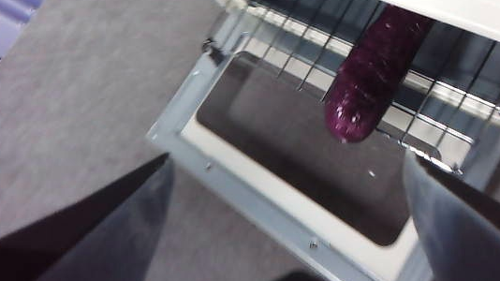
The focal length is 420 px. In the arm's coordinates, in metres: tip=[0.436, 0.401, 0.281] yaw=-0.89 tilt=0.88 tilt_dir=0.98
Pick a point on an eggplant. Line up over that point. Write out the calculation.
Eggplant: at (372, 73)
Spot straight below the gripper: (388, 240)
Offset right in the picture ≈ 0.012 m, after correcting for the viewing angle (in raw pixels, the point is left of the landing spot)
Offset up in the picture ≈ 0.094 m
Picture right, in the arm's axes = (cos(yaw), sin(yaw)) = (cos(-0.89), sin(-0.89)) = (0.629, -0.777)
Picture up, in the arm's axes = (-sin(yaw), cos(yaw)) = (0.777, 0.629)
Move = offset right · picture right + offset up · picture up = 0.012 · (0.629, -0.777) + 0.094 · (0.777, 0.629) = (0.081, 0.050) m
Target = tip + move = (0.436, 0.401) + (0.081, 0.050) = (0.517, 0.451) m
Distance to move = √(0.081² + 0.050²) = 0.095 m
Lined up before moving (within 0.02 m)? 0.095 ≥ 0.02, so no
